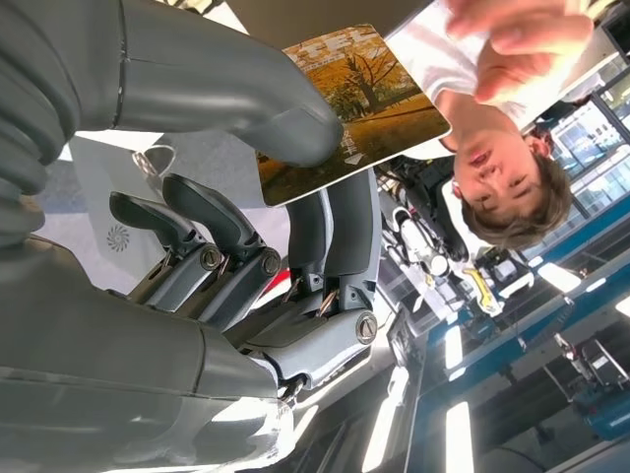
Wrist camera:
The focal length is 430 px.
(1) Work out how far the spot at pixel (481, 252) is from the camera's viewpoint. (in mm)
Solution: 1700
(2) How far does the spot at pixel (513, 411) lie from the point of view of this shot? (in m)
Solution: 2.446
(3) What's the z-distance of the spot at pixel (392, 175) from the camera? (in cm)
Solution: 191.0
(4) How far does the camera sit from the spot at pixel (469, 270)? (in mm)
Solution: 1723
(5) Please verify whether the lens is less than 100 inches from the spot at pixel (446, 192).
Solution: yes
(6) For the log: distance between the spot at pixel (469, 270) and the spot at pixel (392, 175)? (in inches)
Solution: 21.2
